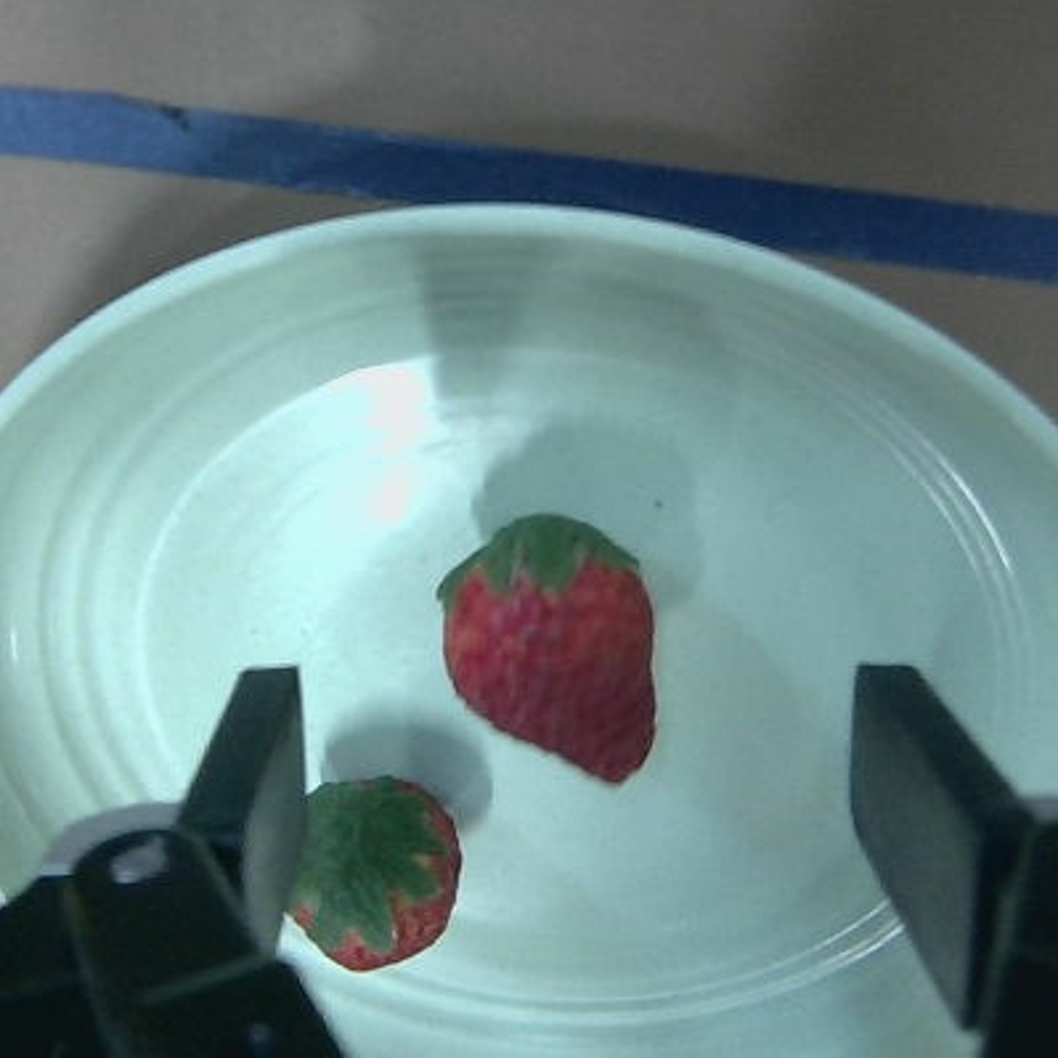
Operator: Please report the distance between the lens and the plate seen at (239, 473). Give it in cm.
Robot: The depth is 18.8 centimeters.
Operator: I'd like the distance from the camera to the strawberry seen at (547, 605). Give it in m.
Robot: That's 0.177 meters.
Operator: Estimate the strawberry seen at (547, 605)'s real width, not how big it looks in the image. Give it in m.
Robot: Just about 0.030 meters.
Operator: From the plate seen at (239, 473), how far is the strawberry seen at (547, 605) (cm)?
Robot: Best guess: 5.1 centimeters.
